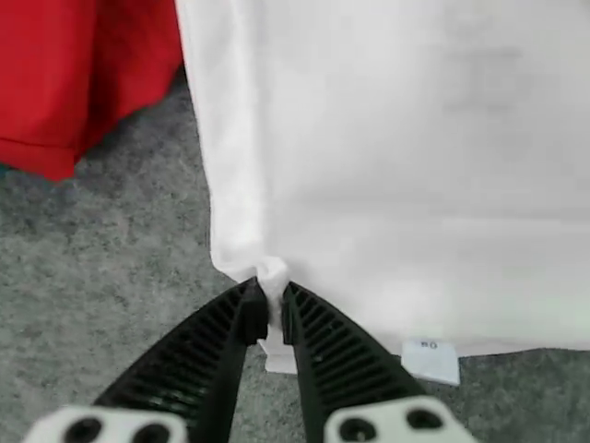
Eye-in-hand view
estimated depth of the spot at pixel [306, 149] = 13.1 centimetres
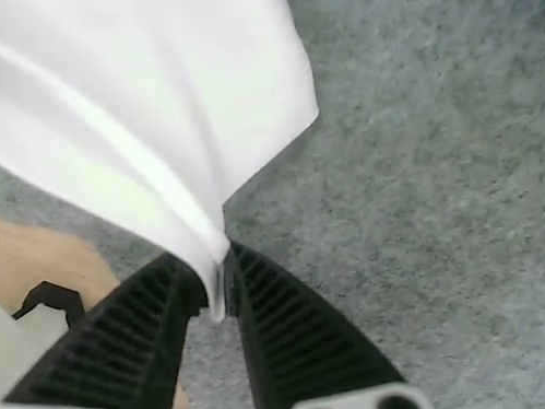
estimated depth of the spot at pixel [149, 304] = 10.5 centimetres
